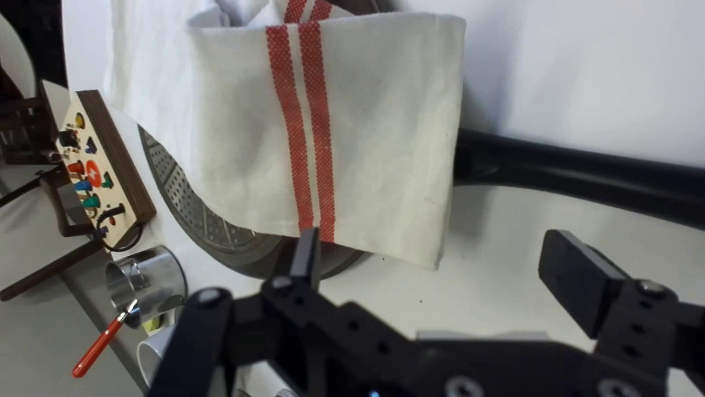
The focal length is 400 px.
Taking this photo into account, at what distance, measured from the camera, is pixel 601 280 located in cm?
12.6

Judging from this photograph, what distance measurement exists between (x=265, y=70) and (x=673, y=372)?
0.28 m

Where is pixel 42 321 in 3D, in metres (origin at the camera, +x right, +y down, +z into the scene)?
(-1.029, 0.410, 1.344)

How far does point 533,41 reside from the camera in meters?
0.22

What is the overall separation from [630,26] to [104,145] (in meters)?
0.58

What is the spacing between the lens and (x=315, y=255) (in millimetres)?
137

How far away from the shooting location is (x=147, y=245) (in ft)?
1.93

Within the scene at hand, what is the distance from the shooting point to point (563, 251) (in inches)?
5.72

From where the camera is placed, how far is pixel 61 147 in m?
0.63

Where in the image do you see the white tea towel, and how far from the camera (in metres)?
(347, 132), 0.227 metres

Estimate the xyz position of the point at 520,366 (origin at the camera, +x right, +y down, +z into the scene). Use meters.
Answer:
(0.037, 0.037, 0.089)

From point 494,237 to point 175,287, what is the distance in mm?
436

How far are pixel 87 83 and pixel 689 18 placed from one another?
2.194 feet

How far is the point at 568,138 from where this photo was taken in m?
0.22

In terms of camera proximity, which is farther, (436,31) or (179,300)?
(179,300)

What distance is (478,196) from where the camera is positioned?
0.26m

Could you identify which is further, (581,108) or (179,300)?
(179,300)
